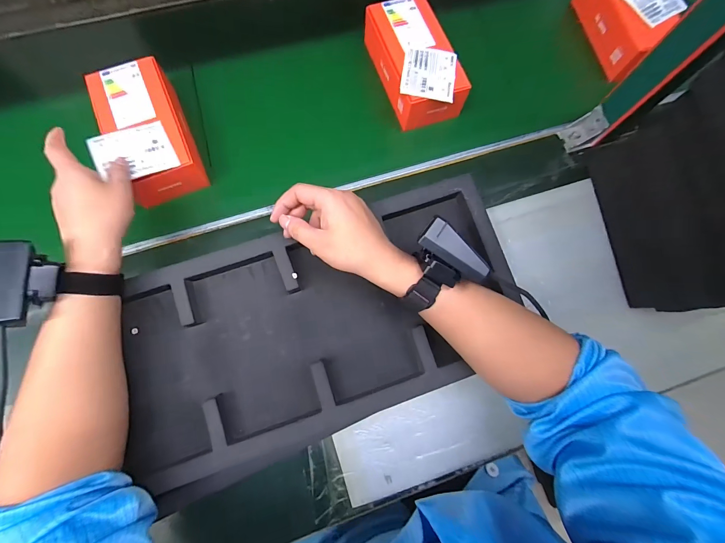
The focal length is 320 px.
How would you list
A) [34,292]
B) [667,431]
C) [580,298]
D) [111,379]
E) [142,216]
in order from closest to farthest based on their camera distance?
[667,431], [34,292], [111,379], [142,216], [580,298]

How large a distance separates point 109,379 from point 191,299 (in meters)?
0.100

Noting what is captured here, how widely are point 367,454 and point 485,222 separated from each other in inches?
12.36

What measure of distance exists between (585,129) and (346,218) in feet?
1.437

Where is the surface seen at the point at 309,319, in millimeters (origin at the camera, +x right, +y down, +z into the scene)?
(-62, 56, 374)

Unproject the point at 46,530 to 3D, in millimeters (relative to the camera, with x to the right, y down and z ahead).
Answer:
(-223, 183, 224)

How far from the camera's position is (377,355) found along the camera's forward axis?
37.4 cm

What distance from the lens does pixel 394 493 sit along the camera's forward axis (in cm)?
37.9

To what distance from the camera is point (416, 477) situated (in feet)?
1.258

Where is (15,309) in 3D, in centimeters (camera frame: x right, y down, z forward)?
(-27.9, 3.1, 25.5)

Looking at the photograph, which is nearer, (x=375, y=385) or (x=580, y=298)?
(x=375, y=385)

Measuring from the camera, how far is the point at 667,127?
358mm

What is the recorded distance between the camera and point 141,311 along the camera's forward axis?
359mm

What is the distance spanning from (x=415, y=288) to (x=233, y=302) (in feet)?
0.695

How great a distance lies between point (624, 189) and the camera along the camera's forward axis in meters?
0.422

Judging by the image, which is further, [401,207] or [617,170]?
[617,170]

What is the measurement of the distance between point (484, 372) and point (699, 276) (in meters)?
0.240

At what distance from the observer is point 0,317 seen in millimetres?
247

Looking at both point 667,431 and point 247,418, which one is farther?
point 247,418

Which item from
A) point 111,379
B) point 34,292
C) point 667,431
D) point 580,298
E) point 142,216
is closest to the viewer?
point 667,431

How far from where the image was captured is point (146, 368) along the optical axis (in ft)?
1.155

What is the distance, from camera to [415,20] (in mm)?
471

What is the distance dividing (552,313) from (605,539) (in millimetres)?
412
